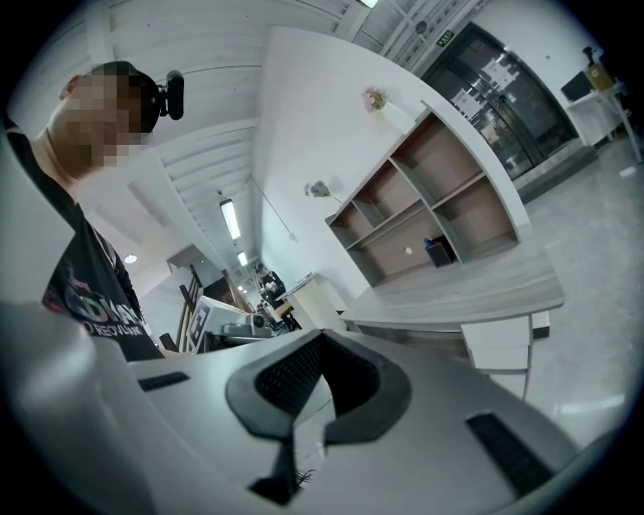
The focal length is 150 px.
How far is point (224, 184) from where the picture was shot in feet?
6.146

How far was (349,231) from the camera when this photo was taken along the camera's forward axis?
40.41 inches

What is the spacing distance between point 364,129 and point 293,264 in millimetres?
2163

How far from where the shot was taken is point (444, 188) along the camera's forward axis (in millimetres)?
488

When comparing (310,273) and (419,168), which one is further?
(310,273)

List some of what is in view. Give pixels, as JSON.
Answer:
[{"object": "drawers", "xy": [498, 342]}]

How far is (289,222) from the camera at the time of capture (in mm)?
1843

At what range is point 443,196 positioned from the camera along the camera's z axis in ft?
1.657

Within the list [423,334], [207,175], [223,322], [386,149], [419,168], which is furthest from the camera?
[207,175]

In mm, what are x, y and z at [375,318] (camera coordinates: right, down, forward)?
(229, 263, 604)

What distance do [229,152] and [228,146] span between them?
3.60 inches

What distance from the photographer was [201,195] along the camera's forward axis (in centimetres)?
172.9

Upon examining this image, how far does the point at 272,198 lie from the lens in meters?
1.874

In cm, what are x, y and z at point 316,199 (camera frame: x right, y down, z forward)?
(-4.6, -47.0, 121.0)

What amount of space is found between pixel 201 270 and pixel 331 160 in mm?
6211

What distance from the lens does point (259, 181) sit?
1.933 m

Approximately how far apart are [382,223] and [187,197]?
92.48 inches

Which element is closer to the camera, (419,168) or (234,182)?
(419,168)
